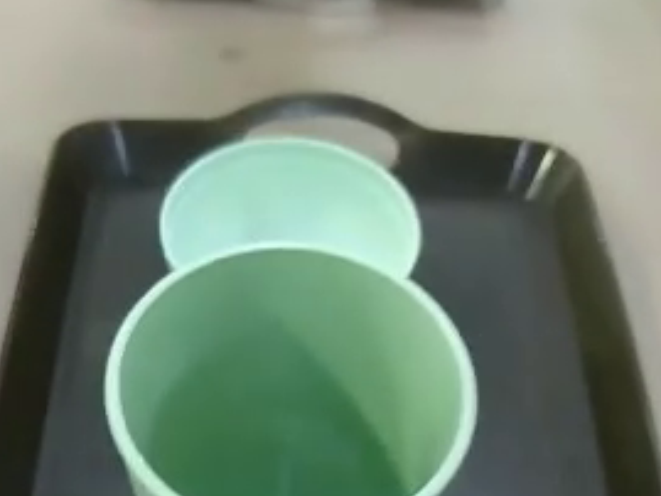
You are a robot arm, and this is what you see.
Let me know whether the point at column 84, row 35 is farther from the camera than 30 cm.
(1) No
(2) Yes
2
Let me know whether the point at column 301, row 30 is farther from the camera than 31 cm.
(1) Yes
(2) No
1
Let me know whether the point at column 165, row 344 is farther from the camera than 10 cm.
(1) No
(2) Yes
2
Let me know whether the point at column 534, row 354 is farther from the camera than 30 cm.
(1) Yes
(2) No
1
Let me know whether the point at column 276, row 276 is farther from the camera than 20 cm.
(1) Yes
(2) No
1
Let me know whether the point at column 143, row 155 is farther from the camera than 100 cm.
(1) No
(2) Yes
1
